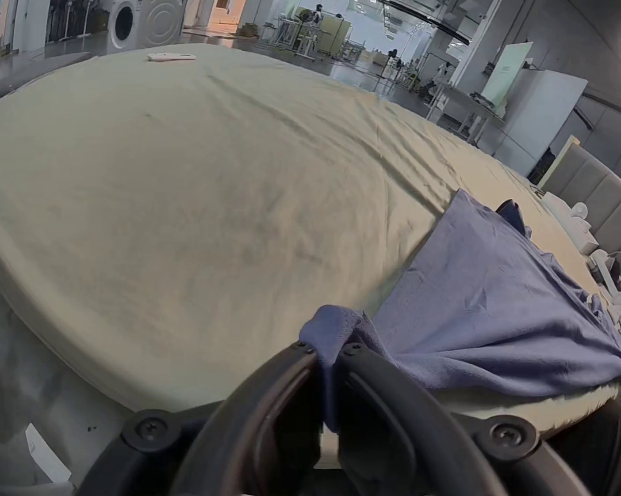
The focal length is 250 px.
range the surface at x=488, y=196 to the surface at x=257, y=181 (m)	0.527
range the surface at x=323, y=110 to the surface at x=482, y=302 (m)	0.477
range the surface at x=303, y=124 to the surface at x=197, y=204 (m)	0.273
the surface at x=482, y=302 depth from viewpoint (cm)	21.3
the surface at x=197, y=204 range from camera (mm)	204
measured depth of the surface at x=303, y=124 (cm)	39.5
